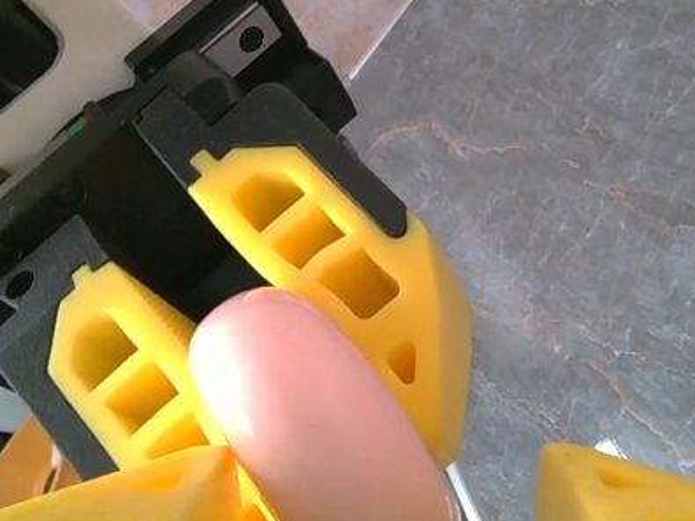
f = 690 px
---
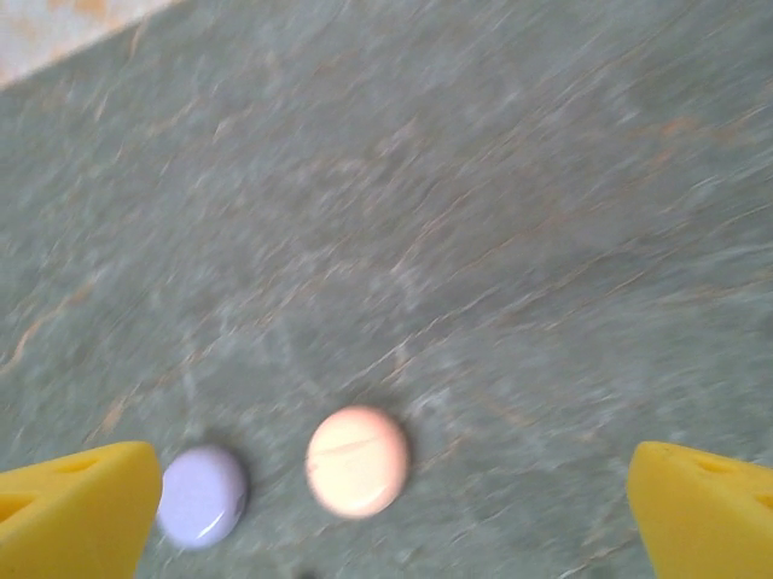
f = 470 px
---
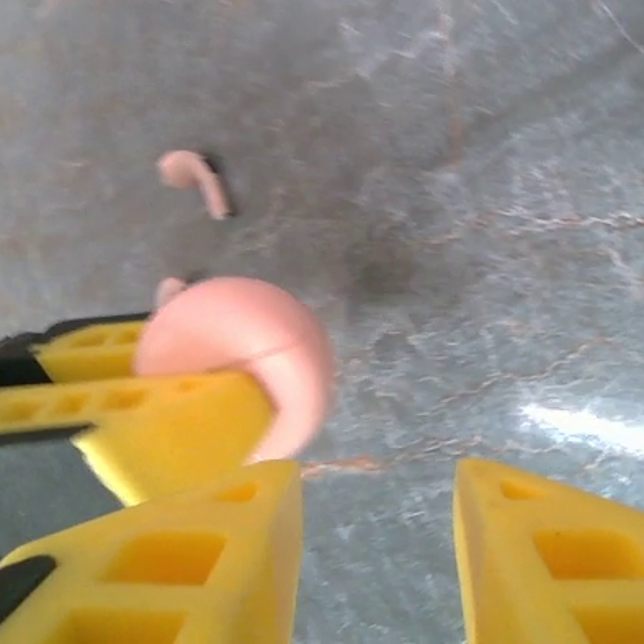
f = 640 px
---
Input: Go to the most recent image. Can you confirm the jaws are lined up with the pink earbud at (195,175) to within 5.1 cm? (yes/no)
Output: no
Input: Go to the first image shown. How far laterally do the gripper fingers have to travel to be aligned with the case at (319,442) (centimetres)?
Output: 0.9 cm left
